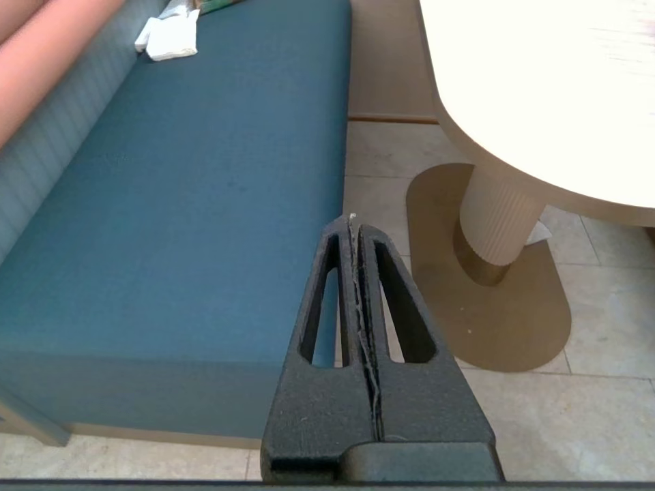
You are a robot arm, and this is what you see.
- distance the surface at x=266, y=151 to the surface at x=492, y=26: 16.8 inches
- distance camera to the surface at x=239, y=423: 29.3 inches
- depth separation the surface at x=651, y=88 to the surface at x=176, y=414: 11.2 inches
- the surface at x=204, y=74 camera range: 39.4 inches
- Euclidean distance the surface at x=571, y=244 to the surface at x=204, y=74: 44.5 inches
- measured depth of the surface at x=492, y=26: 20.9 inches
